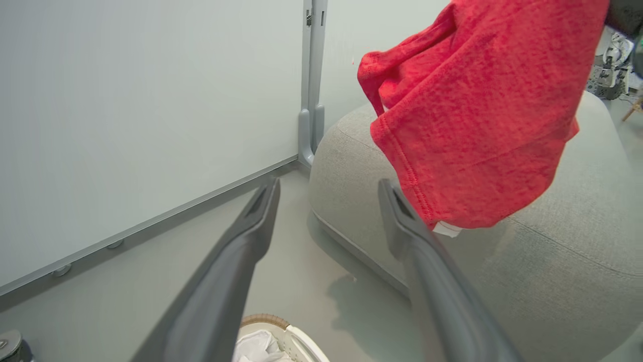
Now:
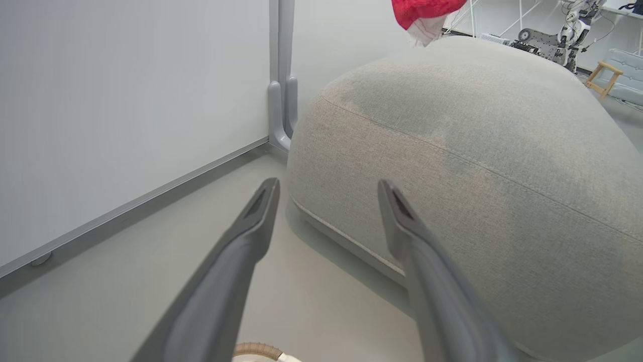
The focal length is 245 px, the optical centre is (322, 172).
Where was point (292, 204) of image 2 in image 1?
[312, 215]
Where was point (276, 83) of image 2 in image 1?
[306, 111]
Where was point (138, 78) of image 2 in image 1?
[199, 110]
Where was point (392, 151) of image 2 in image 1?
[388, 174]
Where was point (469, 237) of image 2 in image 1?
[449, 249]
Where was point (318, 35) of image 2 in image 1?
[344, 69]
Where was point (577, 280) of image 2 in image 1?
[541, 293]
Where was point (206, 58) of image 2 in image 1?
[249, 93]
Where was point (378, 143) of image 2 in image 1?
[377, 167]
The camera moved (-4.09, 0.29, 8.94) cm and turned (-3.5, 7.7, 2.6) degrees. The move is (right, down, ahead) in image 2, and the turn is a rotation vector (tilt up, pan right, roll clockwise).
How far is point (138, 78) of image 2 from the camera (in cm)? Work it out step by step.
Match in image 1: (199, 110)
Lens distortion: too large to triangulate
Estimated depth ≈ 39.8 cm
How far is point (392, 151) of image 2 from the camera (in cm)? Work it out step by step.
Match in image 1: (388, 174)
Lens distortion: small
Without the rotation = (388, 174) rotated by (3.5, -7.7, -2.6) degrees = (353, 157)
Shift in x = 353 - 392 = -39 px
Pixels from centre = 353 - 322 = 31 px
Depth = (focal length × move right - pixels from centre × move ahead) / shift = (245 × (-4.09) - 31 × 8.94) / (-39) = (-1002.05 - 277.14) / (-39) = -1279.19 / (-39) = 32.8 cm
